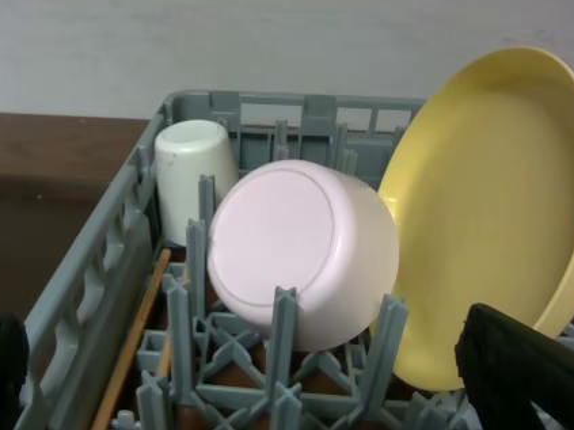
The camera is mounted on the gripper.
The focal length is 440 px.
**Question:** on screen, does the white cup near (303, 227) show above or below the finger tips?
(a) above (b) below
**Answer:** a

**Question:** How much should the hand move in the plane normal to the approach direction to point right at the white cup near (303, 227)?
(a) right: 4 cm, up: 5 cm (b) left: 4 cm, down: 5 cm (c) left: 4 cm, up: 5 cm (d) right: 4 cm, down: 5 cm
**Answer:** d

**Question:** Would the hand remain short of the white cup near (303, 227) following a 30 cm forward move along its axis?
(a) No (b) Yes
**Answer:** a

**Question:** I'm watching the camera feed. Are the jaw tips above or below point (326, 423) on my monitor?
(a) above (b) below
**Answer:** a

